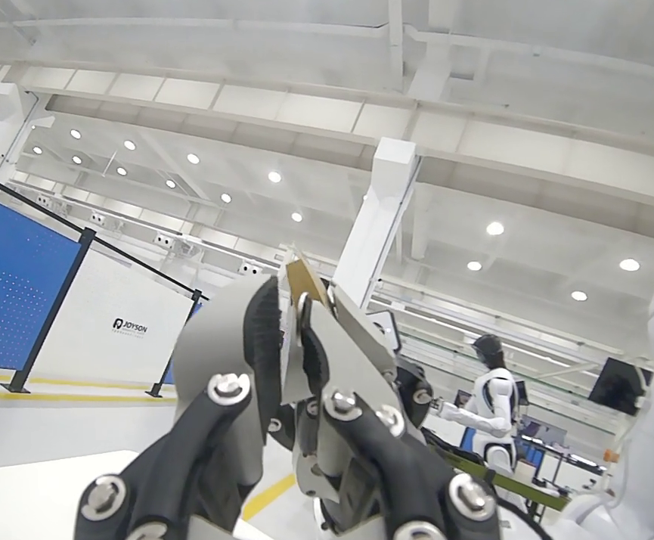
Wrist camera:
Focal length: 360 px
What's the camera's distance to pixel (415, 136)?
The depth is 712.8 centimeters.
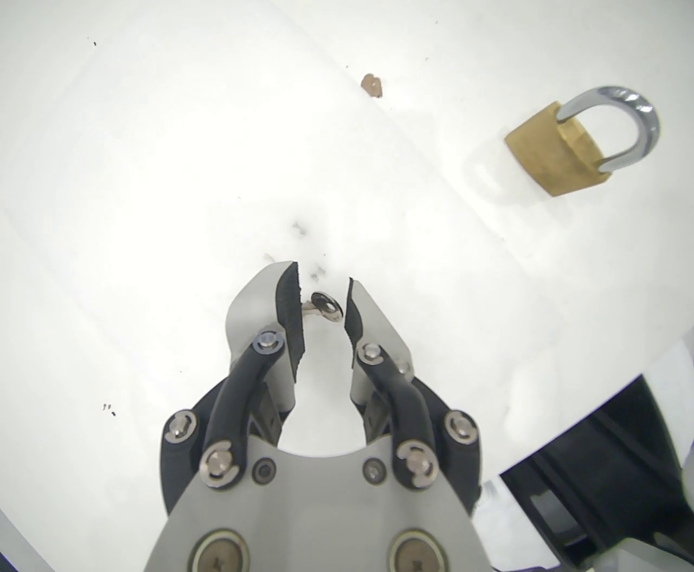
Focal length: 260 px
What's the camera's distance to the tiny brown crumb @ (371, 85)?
The depth is 14.0 centimeters.
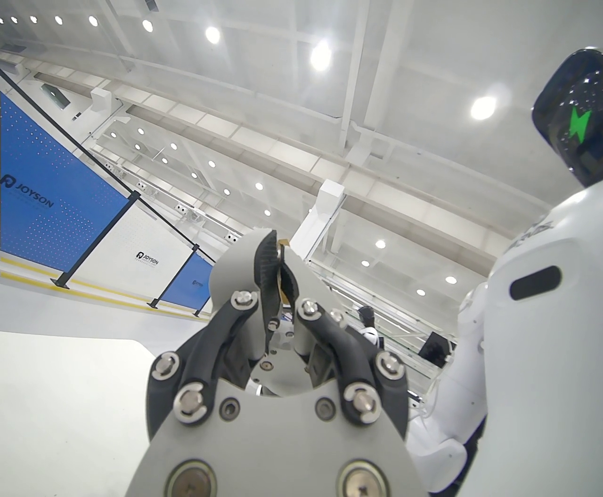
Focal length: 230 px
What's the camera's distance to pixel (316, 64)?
The depth is 595.0 centimeters.
